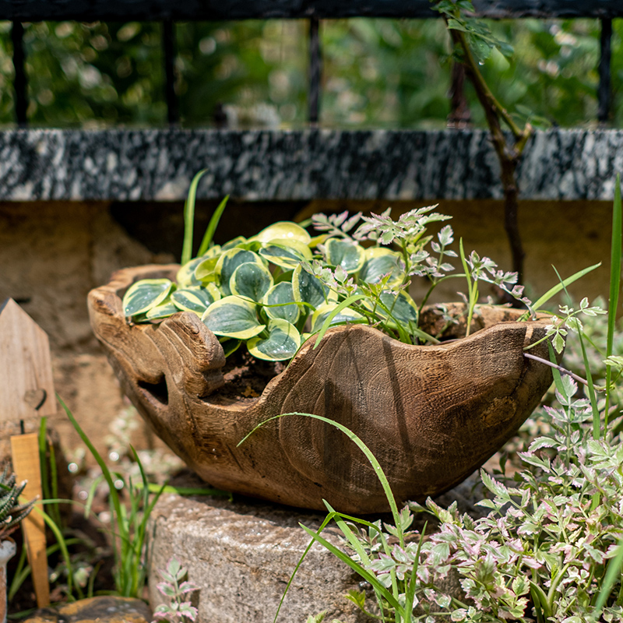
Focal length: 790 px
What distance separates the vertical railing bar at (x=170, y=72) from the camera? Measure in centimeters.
about 88.4 cm
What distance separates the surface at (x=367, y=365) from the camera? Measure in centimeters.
about 59.8 cm
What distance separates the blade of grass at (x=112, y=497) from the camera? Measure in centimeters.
about 76.0 cm
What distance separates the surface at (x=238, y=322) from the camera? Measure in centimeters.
about 64.8 cm
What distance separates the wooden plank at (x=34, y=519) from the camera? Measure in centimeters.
about 74.7 cm
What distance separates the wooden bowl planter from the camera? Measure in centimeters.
about 59.7 cm
